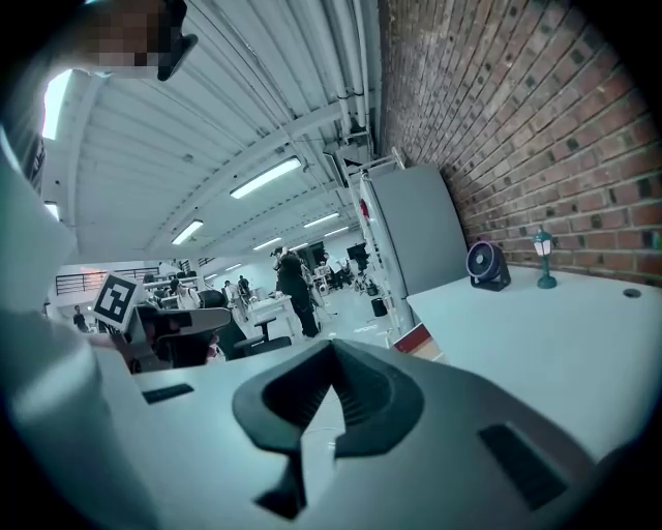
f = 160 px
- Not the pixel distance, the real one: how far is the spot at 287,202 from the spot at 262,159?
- 161 centimetres
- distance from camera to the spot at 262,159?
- 205 centimetres
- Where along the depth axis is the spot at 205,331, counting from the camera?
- 17 centimetres
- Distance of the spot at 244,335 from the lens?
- 140 centimetres
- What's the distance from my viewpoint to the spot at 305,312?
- 232 centimetres
